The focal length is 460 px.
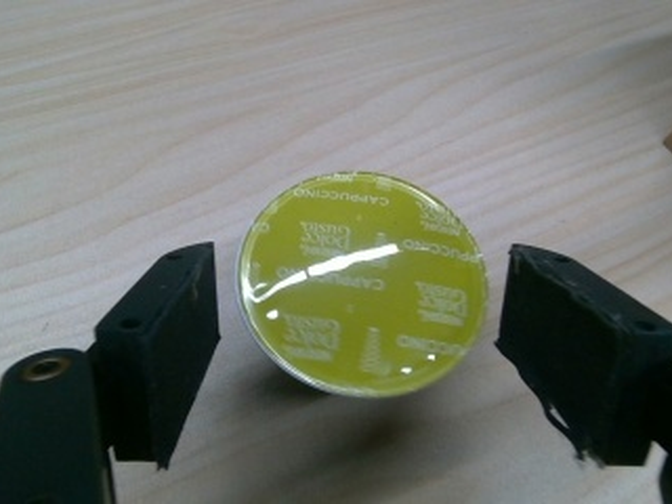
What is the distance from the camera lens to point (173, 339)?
0.072 m

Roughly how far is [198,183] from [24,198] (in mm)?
56

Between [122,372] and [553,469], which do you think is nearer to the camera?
[122,372]

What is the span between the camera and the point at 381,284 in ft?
0.274

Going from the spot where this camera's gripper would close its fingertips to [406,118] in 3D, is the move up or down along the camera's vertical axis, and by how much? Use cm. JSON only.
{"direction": "up", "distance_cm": 5.8}

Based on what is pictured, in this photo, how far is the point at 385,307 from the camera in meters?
0.081

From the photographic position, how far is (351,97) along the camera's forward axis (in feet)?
0.582

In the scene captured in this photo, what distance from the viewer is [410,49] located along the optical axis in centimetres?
19.5

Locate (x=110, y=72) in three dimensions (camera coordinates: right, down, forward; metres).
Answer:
(-0.089, -0.071, 0.176)

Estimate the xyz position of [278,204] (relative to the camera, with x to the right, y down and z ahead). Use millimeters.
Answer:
(-11, -9, 90)

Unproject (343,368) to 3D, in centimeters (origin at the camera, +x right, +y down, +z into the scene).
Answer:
(0.1, 1.9, 7.6)

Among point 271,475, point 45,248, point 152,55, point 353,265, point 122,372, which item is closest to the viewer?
point 122,372

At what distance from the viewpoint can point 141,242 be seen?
139mm

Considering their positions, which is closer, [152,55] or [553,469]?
[553,469]

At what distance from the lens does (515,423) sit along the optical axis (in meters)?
0.120

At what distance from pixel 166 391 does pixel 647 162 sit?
0.181 meters

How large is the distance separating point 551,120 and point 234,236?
12.9cm

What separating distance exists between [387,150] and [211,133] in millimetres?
64

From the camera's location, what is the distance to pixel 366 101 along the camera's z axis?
0.177 metres

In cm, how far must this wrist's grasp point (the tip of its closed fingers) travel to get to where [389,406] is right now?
3.4

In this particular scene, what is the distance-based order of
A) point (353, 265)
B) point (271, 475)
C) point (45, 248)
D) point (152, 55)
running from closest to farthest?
point (353, 265)
point (271, 475)
point (45, 248)
point (152, 55)

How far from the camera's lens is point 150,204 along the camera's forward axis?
5.76 inches

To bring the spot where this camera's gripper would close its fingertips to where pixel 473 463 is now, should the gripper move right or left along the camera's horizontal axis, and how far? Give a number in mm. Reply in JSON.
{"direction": "right", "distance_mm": 28}

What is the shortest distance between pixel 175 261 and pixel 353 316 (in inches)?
1.40

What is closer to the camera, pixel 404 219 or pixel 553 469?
pixel 404 219

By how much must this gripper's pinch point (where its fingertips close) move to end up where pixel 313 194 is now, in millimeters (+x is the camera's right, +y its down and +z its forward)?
(-10, -19, -22)

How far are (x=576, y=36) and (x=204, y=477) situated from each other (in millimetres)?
228
